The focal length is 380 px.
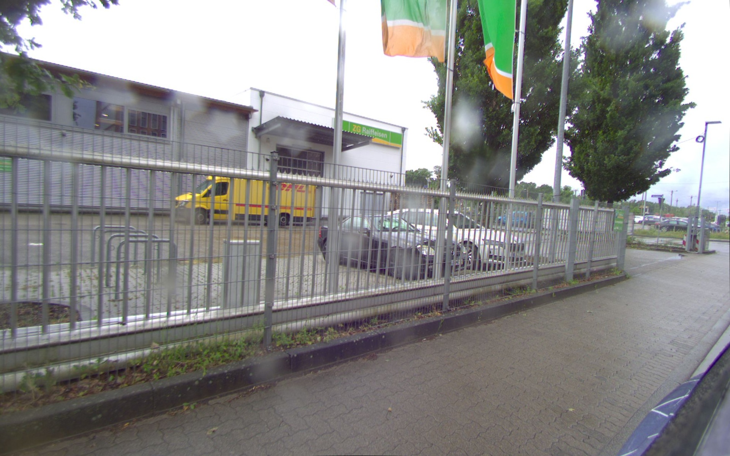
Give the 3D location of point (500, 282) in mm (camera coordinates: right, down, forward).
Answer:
(2246, 906, 6052)

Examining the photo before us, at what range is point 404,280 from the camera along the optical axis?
722 centimetres

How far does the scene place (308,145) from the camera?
89.4 ft

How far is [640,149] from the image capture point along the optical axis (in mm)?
18463

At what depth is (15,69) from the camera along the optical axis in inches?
99.1

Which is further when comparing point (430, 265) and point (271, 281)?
point (271, 281)

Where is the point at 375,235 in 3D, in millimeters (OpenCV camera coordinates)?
(174, 125, 4174)

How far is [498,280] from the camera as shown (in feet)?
19.5

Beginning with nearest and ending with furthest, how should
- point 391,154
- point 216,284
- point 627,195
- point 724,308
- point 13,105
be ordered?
point 13,105 < point 216,284 < point 724,308 < point 627,195 < point 391,154

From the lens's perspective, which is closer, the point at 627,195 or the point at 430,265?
the point at 430,265

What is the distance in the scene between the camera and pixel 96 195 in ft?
7.77

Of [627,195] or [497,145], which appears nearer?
[497,145]

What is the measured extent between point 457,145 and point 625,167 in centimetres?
1278

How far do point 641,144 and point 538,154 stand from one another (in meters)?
11.3

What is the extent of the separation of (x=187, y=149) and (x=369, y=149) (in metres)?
14.1

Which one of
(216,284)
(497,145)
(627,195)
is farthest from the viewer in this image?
(627,195)

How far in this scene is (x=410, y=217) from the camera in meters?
4.25

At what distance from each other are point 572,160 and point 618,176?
9.52 ft

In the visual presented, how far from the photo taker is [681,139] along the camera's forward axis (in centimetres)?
1853

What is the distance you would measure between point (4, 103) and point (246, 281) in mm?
3864

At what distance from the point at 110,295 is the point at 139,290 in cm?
44

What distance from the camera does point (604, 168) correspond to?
64.8ft

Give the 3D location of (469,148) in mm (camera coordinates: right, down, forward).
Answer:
(3340, -2199, 11526)
